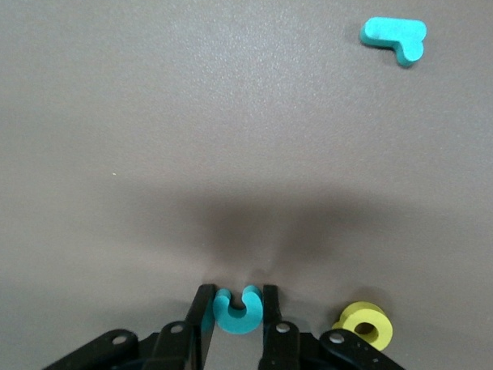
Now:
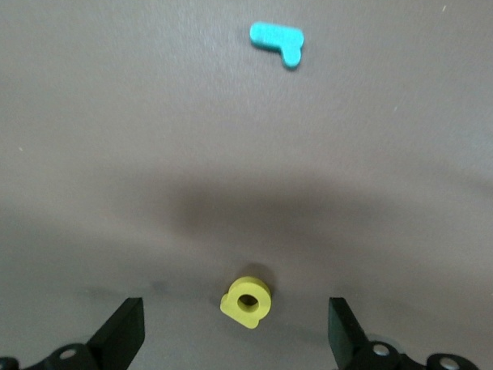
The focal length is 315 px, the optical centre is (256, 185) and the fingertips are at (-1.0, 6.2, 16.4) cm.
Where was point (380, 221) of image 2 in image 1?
out of view
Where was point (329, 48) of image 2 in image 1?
[451, 40]
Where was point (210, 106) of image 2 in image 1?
[316, 114]
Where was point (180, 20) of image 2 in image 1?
[283, 24]
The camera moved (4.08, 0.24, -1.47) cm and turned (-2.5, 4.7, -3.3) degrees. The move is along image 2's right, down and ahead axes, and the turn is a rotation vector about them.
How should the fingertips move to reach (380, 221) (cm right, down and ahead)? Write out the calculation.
Same point in image 1: out of view, so can't triangulate
Estimated depth ~ 17.0 cm
Right of the camera = (x - centre x) * depth / focal length = (380 - 256) * 17.0 / 315 = 6.7 cm
Down from the camera = (y - centre y) * depth / focal length = (221 - 185) * 17.0 / 315 = 1.9 cm
From the fingertips = (right, down, depth) - fingertips = (6.7, 1.9, 17.0) - (-1.0, 6.2, 16.4) = (7.7, -4.3, 0.6) cm
Is that point where the fingertips would close? no
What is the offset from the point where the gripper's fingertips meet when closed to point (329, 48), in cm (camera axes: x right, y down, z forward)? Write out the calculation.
Same point in image 1: (451, 40)
Lens distortion: small
With the camera's turn undone = (451, 40) rotated by (2.5, -4.7, 3.3) degrees = (428, 41)
Disparity in x = 428 - 329 = 99 px
Pixels from centre = 428 - 256 = 172 px
Depth = (focal length * move right - pixels from centre * move ahead) / disparity = (315 * 4.08 - 172 * (-1.47)) / 99 = (1285.2 - (-252.84)) / 99 = 1538.04 / 99 = 15.5 cm
Right of the camera = (x - centre x) * depth / focal length = (329 - 256) * 15.5 / 315 = 3.6 cm
Down from the camera = (y - centre y) * depth / focal length = (48 - 185) * 15.5 / 315 = -6.7 cm
From the fingertips = (right, down, depth) - fingertips = (3.6, -6.7, 15.5) - (-1.0, 6.2, 16.4) = (4.6, -12.9, -0.9) cm
Is that point where the fingertips would close? no
